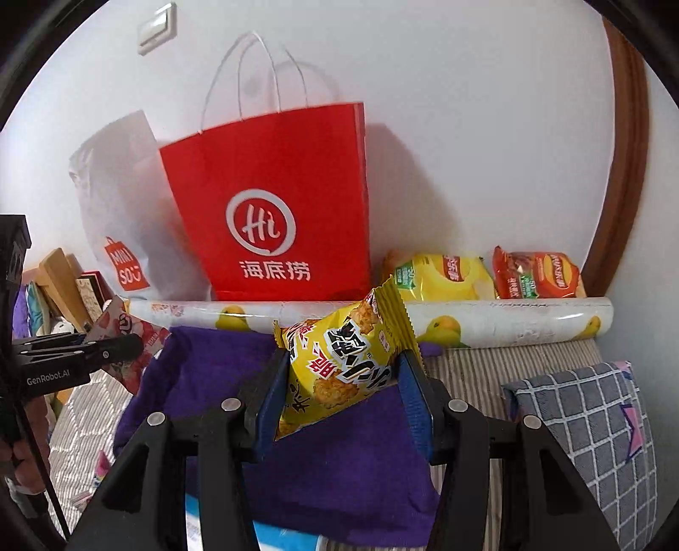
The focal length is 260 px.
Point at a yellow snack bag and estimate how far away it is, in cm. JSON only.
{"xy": [343, 354], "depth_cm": 9.7}
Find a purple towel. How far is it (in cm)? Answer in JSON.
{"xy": [350, 479], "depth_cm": 19.6}
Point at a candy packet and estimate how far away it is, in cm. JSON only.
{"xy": [130, 375], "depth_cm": 14.4}
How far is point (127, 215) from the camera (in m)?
0.244
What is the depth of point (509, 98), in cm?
23.6
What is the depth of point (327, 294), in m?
0.325
